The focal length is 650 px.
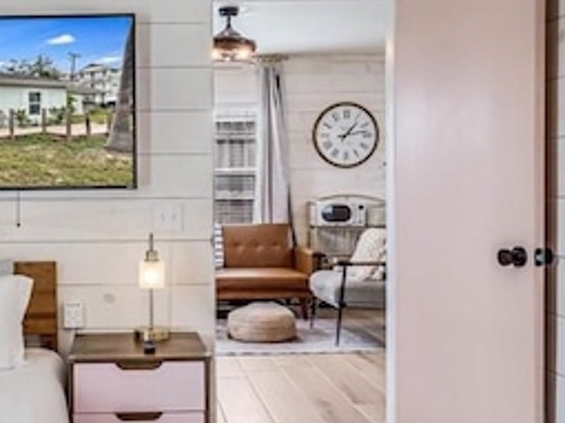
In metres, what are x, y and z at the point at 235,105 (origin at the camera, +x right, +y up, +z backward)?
(-0.51, 1.09, -6.71)

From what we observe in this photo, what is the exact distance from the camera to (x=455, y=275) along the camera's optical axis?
8.72ft

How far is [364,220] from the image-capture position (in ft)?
22.1

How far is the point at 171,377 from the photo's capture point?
242 centimetres

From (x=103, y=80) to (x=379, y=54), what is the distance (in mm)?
4674

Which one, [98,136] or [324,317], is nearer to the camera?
[98,136]

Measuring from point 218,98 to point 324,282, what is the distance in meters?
2.20

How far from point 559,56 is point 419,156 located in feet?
2.08

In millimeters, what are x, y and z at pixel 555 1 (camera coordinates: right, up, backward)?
(856, 697, -2410)

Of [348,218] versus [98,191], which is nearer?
[98,191]

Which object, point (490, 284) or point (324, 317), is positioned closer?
point (490, 284)

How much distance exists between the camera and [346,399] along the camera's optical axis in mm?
3836

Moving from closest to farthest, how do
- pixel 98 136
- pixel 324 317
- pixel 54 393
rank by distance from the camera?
1. pixel 54 393
2. pixel 98 136
3. pixel 324 317

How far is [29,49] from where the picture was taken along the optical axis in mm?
2545

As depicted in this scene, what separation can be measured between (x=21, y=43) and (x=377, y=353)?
3.40 m

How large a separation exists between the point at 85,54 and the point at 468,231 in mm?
1636

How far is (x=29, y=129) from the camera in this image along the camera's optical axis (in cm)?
258

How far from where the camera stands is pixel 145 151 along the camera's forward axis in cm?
276

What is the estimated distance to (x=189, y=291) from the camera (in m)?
2.82

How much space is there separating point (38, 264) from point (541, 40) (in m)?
1.99

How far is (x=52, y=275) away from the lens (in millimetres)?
2597

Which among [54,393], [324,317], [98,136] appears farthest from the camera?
[324,317]

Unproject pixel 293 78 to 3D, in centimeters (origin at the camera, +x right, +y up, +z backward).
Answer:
(6, 135, -676)
